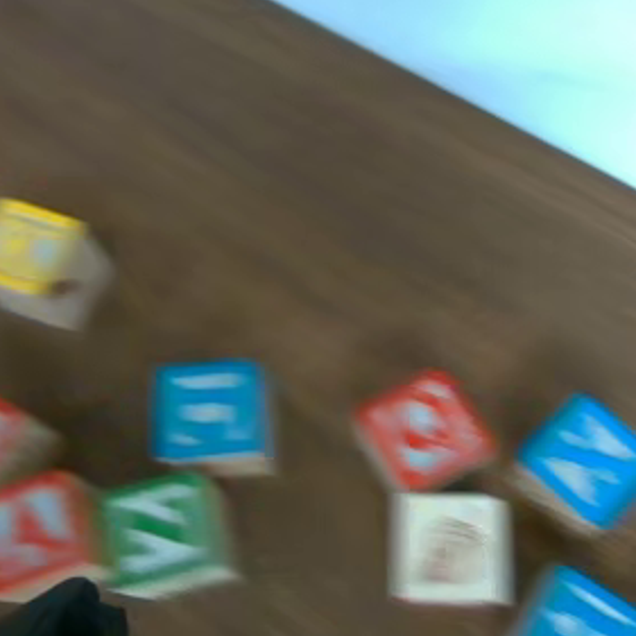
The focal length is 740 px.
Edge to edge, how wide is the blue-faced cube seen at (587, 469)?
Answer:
1.3 in
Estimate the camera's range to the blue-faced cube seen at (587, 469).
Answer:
8.7 in
